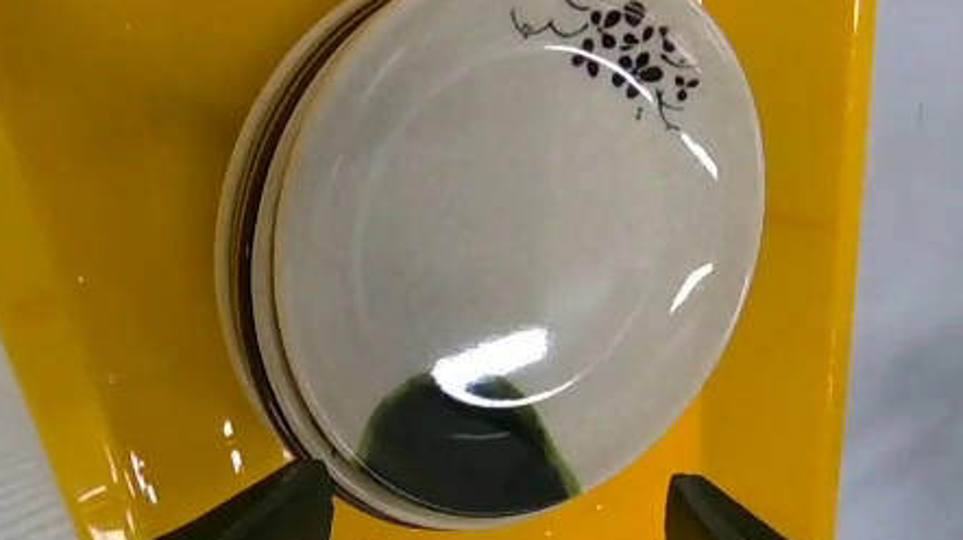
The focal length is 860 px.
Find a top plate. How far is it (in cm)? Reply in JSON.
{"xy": [519, 216], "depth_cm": 23.5}
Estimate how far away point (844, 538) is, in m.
0.474
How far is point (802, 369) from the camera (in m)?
0.310
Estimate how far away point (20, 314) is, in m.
0.147
